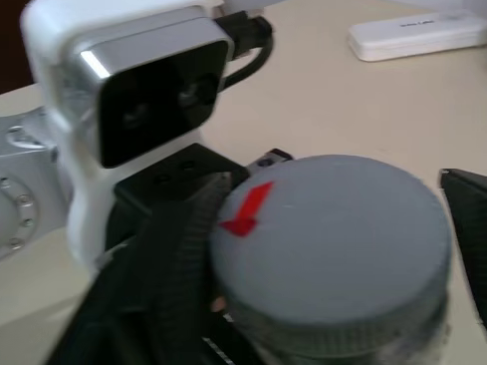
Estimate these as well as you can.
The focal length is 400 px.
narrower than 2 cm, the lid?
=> no
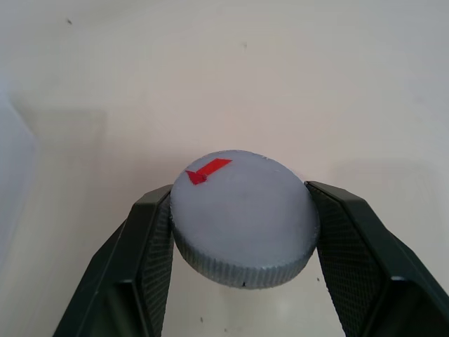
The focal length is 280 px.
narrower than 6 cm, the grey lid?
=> yes
